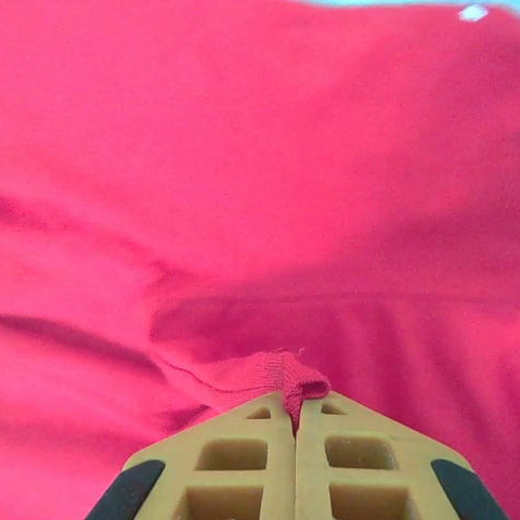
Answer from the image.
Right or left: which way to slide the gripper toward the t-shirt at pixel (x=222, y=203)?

left

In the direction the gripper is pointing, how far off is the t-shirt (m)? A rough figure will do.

about 0.08m

